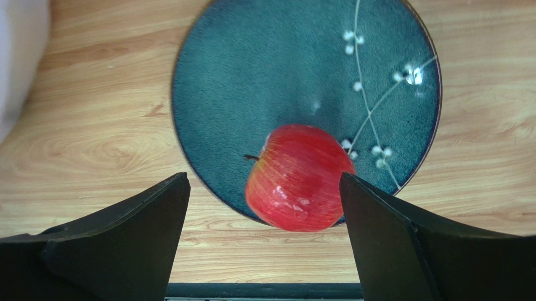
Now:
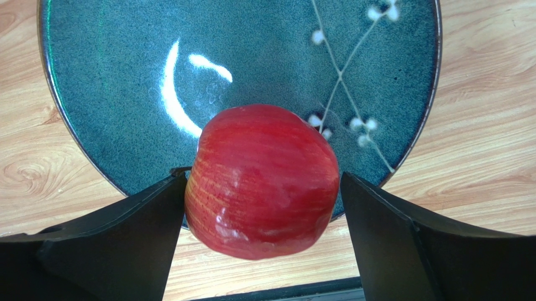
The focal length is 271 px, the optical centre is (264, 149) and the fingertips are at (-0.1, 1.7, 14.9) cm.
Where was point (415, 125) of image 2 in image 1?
[419, 156]
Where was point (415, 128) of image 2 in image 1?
[419, 158]
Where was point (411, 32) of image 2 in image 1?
[421, 93]
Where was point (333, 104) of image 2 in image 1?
[361, 133]
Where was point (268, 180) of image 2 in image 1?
[314, 170]
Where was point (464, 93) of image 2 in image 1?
[458, 141]
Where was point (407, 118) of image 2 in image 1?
[413, 150]
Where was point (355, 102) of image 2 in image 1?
[378, 134]
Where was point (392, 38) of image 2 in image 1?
[409, 94]
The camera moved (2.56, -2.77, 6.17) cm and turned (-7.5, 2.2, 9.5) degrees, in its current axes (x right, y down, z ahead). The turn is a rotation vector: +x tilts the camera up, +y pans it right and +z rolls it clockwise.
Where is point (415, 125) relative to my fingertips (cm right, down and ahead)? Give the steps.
In image 1: (419, 156)
Lens distortion: small
With the camera's turn undone = (419, 156) rotated by (7.5, -2.2, -9.5) degrees = (403, 96)
Parallax in y = 96 - 125 = -29 px
Pixels from centre = 96 - 149 = -53 px
Depth = (focal length * move down - pixels from centre * move ahead) / parallax = (271 * (-2.77) - (-53) * 6.17) / (-29) = (-750.67 - (-327.01)) / (-29) = -423.66 / (-29) = 14.6 cm
Right of the camera = (x - centre x) * depth / focal length = (415 - 264) * 14.6 / 271 = 8.1 cm
Down from the camera = (y - centre y) * depth / focal length = (125 - 149) * 14.6 / 271 = -1.3 cm
Offset = (right, down, depth) - fingertips = (8.1, -1.3, 14.6) - (-0.1, 1.7, 14.9) = (8.2, -3.0, -0.3) cm
Between the fingers? no
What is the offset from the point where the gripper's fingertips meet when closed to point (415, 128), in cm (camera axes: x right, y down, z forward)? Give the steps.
In image 1: (419, 158)
Lens distortion: small
With the camera's turn undone = (419, 158) rotated by (7.5, -2.2, -9.5) degrees = (403, 98)
Parallax in y = 98 - 128 = -30 px
Pixels from centre = 98 - 149 = -51 px
Depth = (focal length * move down - pixels from centre * move ahead) / parallax = (271 * (-2.77) - (-51) * 6.17) / (-30) = (-750.67 - (-314.67)) / (-30) = -436 / (-30) = 14.5 cm
Right of the camera = (x - centre x) * depth / focal length = (415 - 264) * 14.5 / 271 = 8.1 cm
Down from the camera = (y - centre y) * depth / focal length = (128 - 149) * 14.5 / 271 = -1.1 cm
Offset = (right, down, depth) - fingertips = (8.1, -1.1, 14.5) - (-0.1, 1.7, 14.9) = (8.2, -2.8, -0.4) cm
Between the fingers? no
